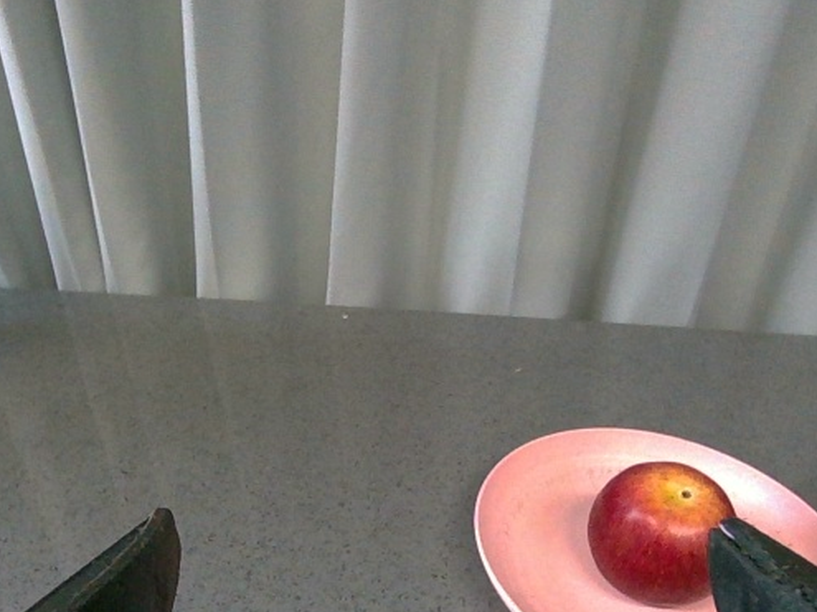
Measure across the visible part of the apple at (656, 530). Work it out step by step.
True size ~ 7.9 cm
Edges: (634, 597), (679, 464)
Size in the image = sqrt((679 - 634)**2 + (597 - 464)**2) = 140 px
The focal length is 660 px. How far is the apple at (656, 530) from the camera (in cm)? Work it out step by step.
Distance = focal length * true size / size in the image = 660 * 7.9 / 140 = 37.2 cm
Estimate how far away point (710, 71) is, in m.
0.578
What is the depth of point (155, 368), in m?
0.634
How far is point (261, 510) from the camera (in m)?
0.458
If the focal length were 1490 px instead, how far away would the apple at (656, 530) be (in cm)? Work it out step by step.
Distance = focal length * true size / size in the image = 1490 * 7.9 / 140 = 84.1 cm
